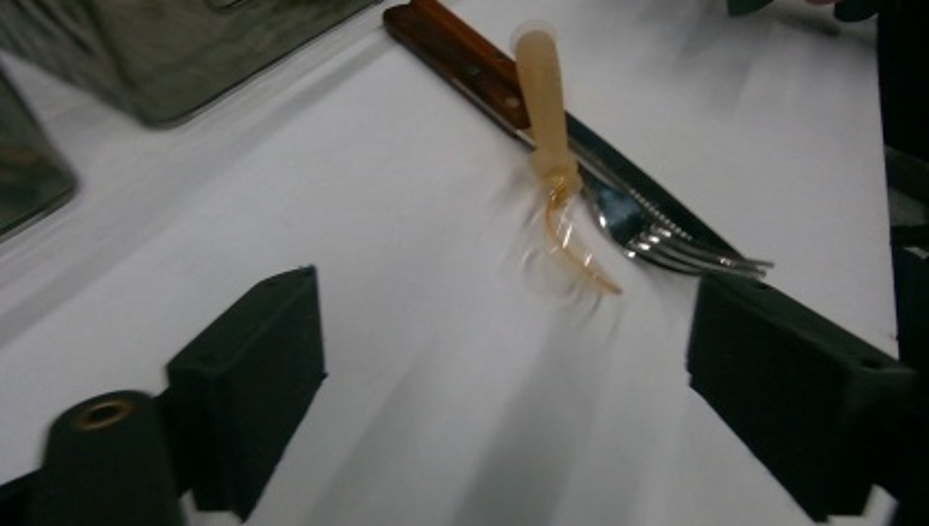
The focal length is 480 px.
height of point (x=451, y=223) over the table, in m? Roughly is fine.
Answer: approximately 0.00 m
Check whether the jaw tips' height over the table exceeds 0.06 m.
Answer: no
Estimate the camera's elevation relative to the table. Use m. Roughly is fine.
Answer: approximately 0.13 m
